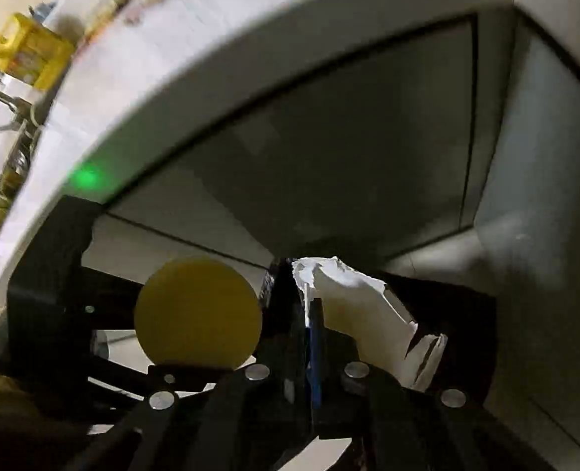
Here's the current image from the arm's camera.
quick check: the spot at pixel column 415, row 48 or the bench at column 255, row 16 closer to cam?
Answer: bench at column 255, row 16
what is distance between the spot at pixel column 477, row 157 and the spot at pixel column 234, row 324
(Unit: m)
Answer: 0.349
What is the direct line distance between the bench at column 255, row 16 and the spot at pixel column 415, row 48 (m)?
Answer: 0.108
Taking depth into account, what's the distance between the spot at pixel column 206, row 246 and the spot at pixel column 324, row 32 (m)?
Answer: 0.339
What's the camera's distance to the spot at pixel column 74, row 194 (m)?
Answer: 0.223
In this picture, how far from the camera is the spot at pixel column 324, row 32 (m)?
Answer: 0.141
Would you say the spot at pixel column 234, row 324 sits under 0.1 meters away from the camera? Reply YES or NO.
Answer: NO
